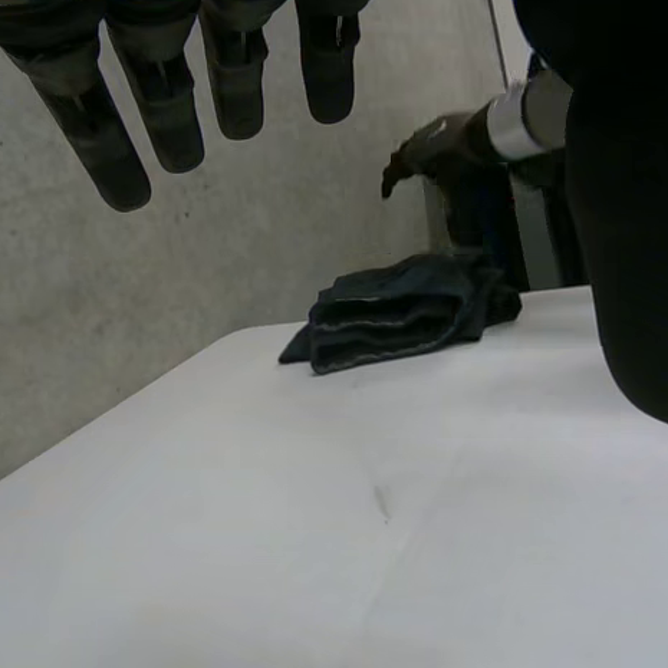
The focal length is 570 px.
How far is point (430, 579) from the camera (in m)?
0.315
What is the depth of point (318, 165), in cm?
126.4
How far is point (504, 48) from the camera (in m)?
2.426
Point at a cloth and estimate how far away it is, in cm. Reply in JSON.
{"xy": [420, 305], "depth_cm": 61.2}
